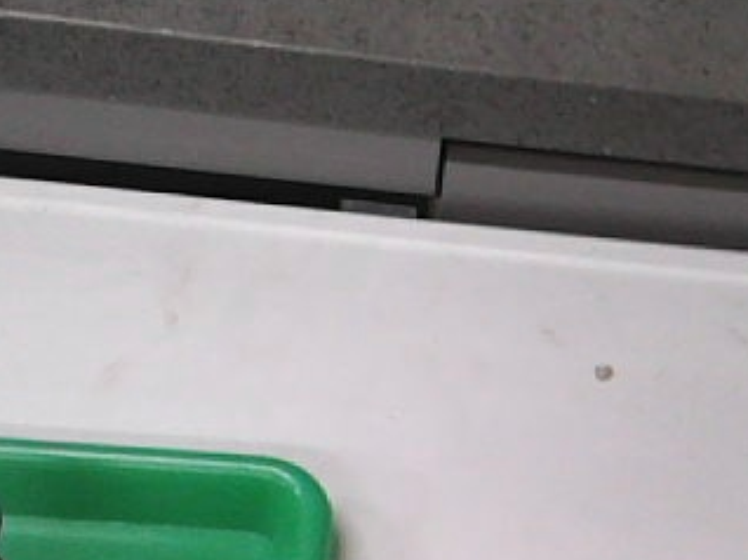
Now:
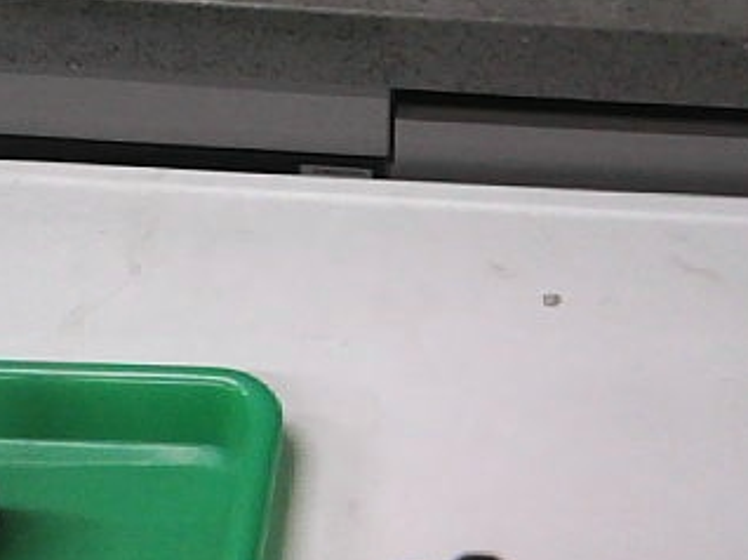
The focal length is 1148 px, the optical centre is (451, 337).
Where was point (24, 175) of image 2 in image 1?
[53, 201]
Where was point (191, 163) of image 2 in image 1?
[228, 194]
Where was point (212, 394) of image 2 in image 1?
[260, 485]
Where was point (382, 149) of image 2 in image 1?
[427, 188]
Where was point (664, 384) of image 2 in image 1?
[719, 479]
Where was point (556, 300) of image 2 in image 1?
[608, 373]
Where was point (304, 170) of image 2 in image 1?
[345, 206]
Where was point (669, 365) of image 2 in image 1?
[724, 457]
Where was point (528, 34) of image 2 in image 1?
[594, 91]
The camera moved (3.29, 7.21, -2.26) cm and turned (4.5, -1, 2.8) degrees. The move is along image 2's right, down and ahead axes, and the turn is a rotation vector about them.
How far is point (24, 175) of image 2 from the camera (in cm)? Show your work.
Same point in image 1: (53, 201)
Lens distortion: small
With the camera's turn undone = (53, 201) rotated by (-4.5, 1, -2.8) degrees = (74, 311)
Disparity in y = 311 - 175 = 136 px
Pixels from centre = 311 - 337 = -26 px
Depth = (focal length × move down - pixels from centre × move ahead) / disparity = (1148 × 7.21 - (-26) × (-2.26)) / 136 = (8277.08 - 58.76) / 136 = 8218.32 / 136 = 60.4 cm
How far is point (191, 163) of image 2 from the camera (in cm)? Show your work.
Same point in image 1: (228, 194)
Lens distortion: small
With the camera's turn undone = (228, 194) rotated by (-4.5, 1, -2.8) degrees = (246, 296)
Disparity in y = 296 - 163 = 133 px
Pixels from centre = 296 - 337 = -41 px
Depth = (focal length × move down - pixels from centre × move ahead) / disparity = (1148 × 7.21 - (-41) × (-2.26)) / 133 = (8277.08 - 92.66) / 133 = 8184.42 / 133 = 61.5 cm
